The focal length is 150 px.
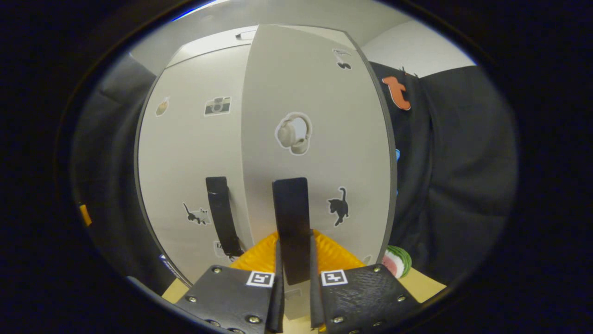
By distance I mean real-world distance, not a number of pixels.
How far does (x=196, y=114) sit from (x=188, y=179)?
0.130 m

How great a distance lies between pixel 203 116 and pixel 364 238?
1.279 feet

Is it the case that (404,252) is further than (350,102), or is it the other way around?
(404,252)

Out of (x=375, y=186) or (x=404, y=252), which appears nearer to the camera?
(x=375, y=186)

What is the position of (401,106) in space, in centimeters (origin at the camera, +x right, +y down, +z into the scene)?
(62.4, -43.5, 64.8)

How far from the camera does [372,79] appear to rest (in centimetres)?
23.8

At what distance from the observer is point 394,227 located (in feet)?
2.320

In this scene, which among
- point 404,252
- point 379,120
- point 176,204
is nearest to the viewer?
point 176,204

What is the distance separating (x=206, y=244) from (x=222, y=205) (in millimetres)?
128

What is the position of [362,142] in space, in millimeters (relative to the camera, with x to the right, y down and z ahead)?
(108, -53, 226)

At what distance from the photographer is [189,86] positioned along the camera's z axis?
19.2 centimetres

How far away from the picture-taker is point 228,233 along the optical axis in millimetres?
187

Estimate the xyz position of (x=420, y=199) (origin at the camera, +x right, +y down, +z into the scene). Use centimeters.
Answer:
(81.0, 21.7, 71.4)

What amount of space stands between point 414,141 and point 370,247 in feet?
2.596

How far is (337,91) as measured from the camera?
0.210 metres

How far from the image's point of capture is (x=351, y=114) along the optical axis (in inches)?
8.61

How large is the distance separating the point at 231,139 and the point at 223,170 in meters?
0.057

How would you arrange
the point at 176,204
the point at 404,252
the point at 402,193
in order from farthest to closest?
the point at 402,193
the point at 404,252
the point at 176,204

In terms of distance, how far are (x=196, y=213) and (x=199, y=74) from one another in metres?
0.313

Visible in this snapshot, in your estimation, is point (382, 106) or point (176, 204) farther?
point (382, 106)

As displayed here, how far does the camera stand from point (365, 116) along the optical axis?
8.93 inches

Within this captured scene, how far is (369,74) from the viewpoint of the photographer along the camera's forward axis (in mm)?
234

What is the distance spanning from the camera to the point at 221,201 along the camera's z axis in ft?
0.589
